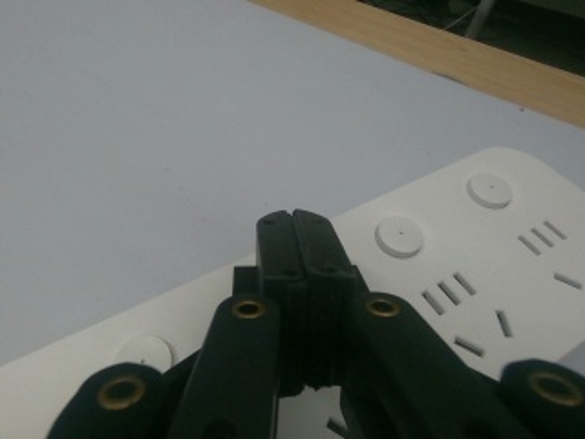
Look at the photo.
Let me know the depth of the round button @ (397, 236). [m] Answer in JSON.
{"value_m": 0.123}
Edge to edge, how wide is the round button @ (397, 236)? [m] Answer in JSON.
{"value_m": 0.014}
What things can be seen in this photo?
A black gripper, a white power strip with round buttons, and a pale tabletop with a wood-coloured edge are in view.
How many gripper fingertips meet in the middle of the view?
Two black fingertips meet in the middle.
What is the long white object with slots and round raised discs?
It looks like a power strip with sockets and buttons.
